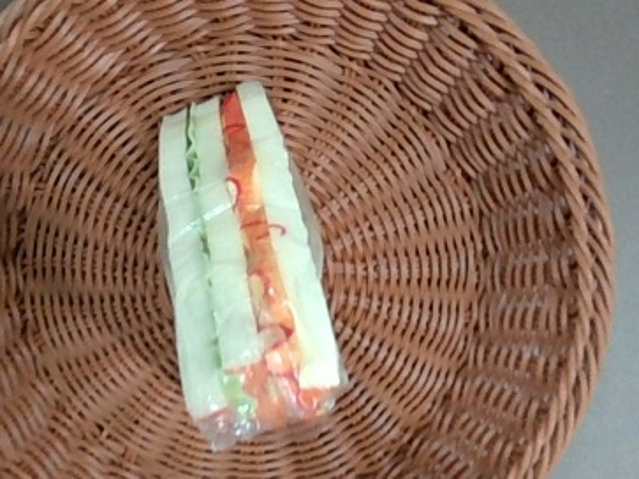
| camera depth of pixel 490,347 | 31.9 cm |
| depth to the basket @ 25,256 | 30.7 cm |
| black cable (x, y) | Not visible |
